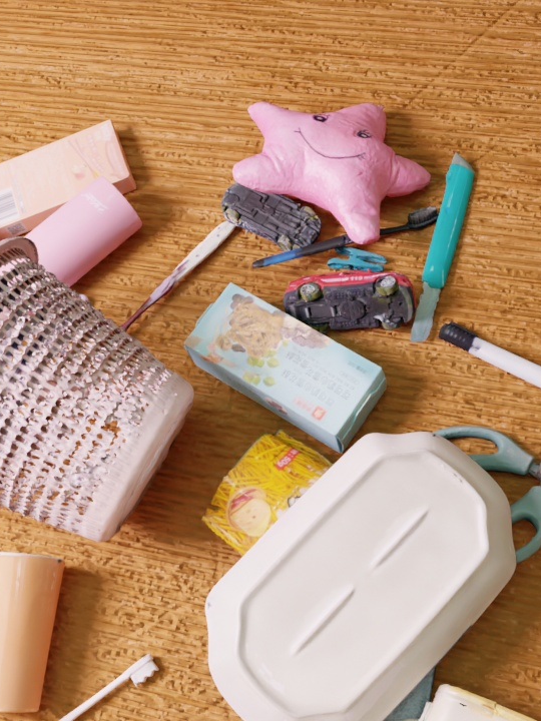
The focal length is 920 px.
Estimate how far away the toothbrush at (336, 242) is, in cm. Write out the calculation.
Edges: (255, 267), (438, 211)
True size across the line of sight: about 18.2 cm
Size in the image = sqrt((438 - 255)^2 + (267 - 211)^2) = 191 px
Distance = focal length * true size / size in the image = 920 * 18.2 / 191 = 87.7 cm
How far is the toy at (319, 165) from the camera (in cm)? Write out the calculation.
Edges: (232, 175), (430, 175)
True size across the line of sight: about 19.4 cm
Size in the image = 430 - 232 = 198 px
Distance = focal length * true size / size in the image = 920 * 19.4 / 198 = 90.1 cm
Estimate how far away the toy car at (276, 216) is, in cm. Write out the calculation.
Edges: (222, 196), (317, 238)
True size across the line of sight: about 10.2 cm
Size in the image = sqrt((317 - 222)^2 + (238 - 196)^2) = 104 px
Distance = focal length * true size / size in the image = 920 * 10.2 / 104 = 90.2 cm
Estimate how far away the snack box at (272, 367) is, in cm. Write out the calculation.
Edges: (202, 314), (368, 415)
True size across the line of sight: about 17.5 cm
Size in the image = sqrt((368 - 202)^2 + (415 - 314)^2) = 194 px
Distance = focal length * true size / size in the image = 920 * 17.5 / 194 = 83.0 cm
